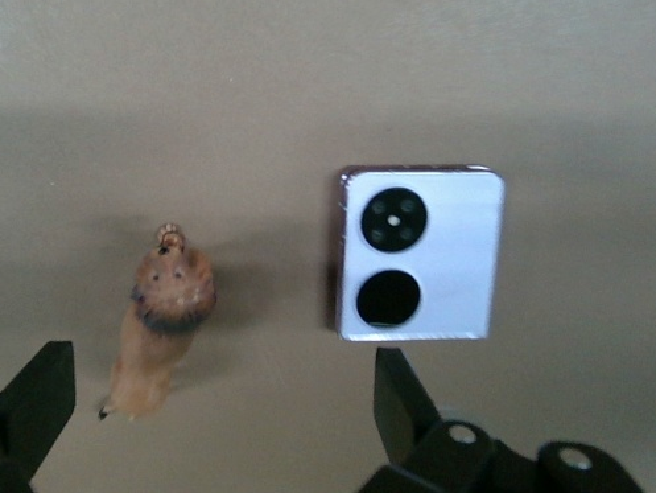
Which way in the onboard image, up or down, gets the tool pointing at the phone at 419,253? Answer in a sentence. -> Aiming the end effector at the phone at 419,253 requires, in the camera image, a move up.
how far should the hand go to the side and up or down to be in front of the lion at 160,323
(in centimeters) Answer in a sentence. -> Aligning the claw with the lion at 160,323 in the gripper frame takes 2.4 centimetres to the left and 1.1 centimetres up.
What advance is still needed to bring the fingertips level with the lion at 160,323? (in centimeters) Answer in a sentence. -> The approach depth from the fingertips to the lion at 160,323 is about 1.8 centimetres.
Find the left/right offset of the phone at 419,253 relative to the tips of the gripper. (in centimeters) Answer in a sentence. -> For the fingers to line up with the phone at 419,253, the hand should shift 8.5 centimetres to the right.
